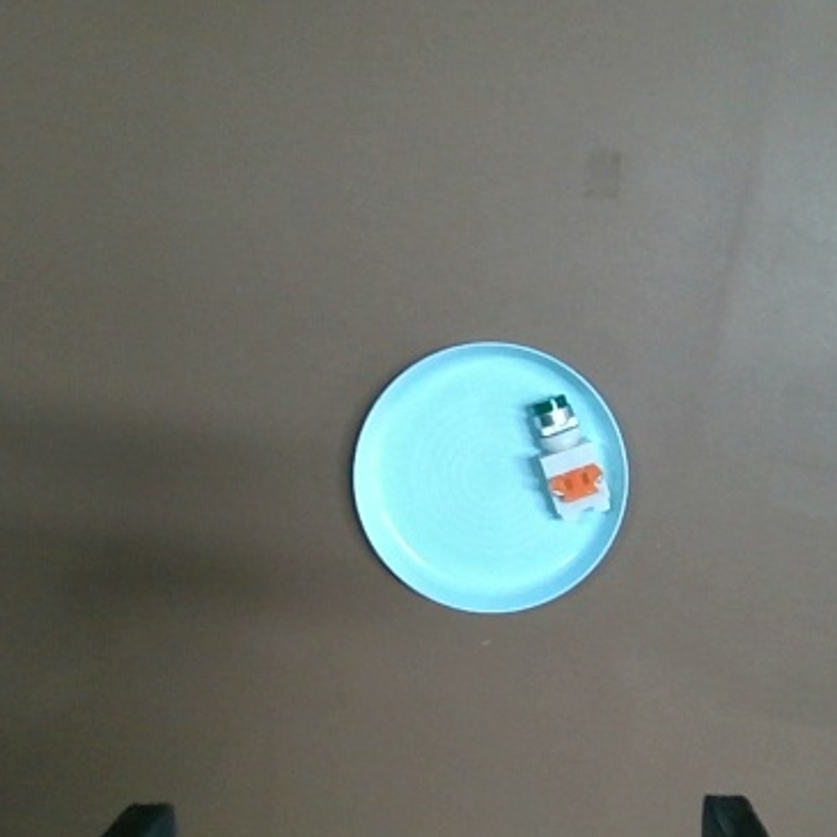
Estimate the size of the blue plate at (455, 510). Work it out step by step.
Actual size ≈ 18.4 cm
Edge pixels: (354, 476), (627, 476)
Apparent size = 627 - 354 = 273 px
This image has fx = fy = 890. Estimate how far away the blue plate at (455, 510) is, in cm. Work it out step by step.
Distance = focal length * actual size / apparent size = 890 * 18.4 / 273 = 60.0 cm
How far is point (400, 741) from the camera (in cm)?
64.8
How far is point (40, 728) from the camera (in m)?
0.655
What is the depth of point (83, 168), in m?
0.583
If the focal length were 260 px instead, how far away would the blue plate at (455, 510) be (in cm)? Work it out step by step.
Distance = focal length * actual size / apparent size = 260 * 18.4 / 273 = 17.5 cm
